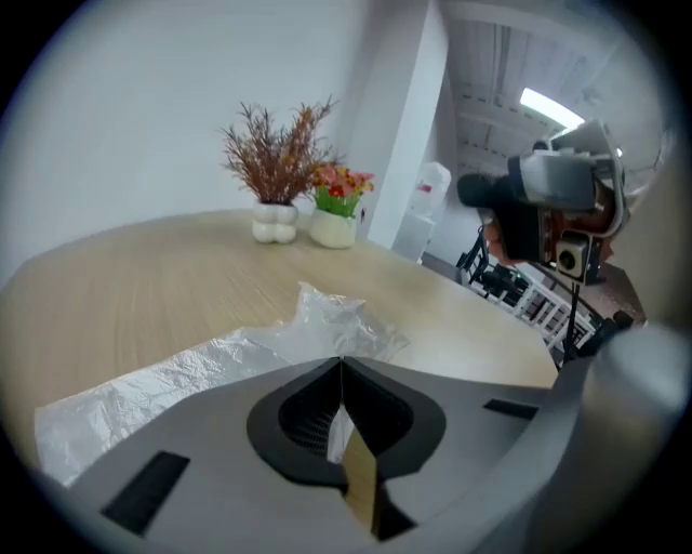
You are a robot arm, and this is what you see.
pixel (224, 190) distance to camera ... 453 millimetres
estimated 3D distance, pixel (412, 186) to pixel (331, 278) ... 1141 millimetres
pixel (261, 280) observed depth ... 221 millimetres
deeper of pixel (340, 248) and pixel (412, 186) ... pixel (412, 186)
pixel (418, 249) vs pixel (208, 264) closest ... pixel (208, 264)
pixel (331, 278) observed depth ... 274 millimetres
